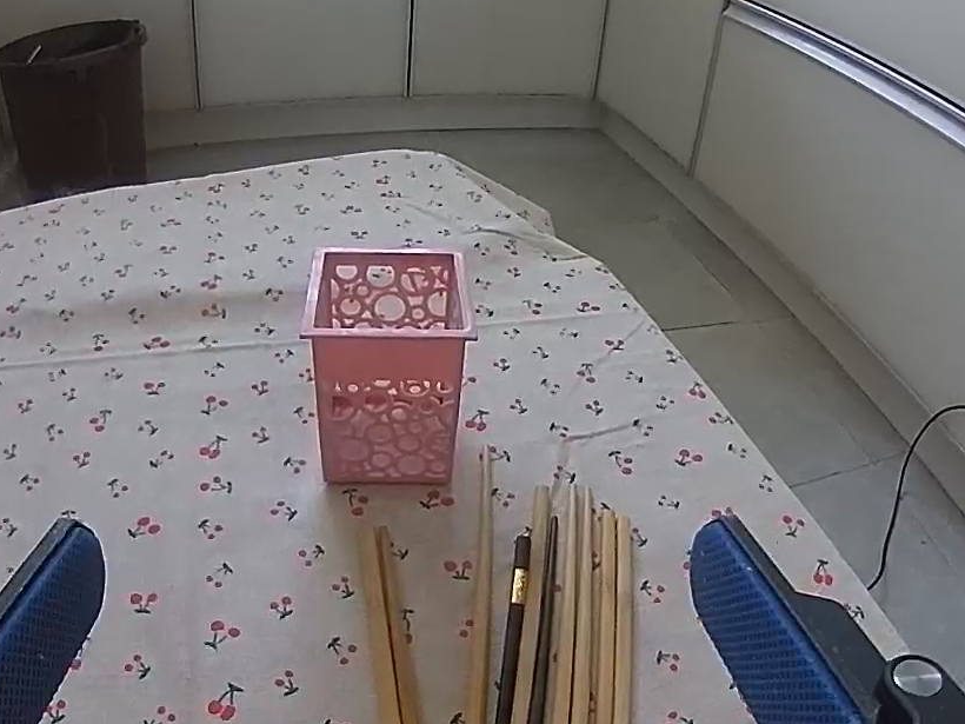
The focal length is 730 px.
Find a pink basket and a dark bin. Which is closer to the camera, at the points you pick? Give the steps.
Pink basket: pixel (365, 414), depth ≈ 34.8 cm
Dark bin: pixel (71, 80), depth ≈ 94.2 cm
Compare the depths: 34.8 < 94.2
Closer to the camera: pink basket
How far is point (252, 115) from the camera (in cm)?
133.8
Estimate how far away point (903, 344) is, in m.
0.726
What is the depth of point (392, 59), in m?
1.329
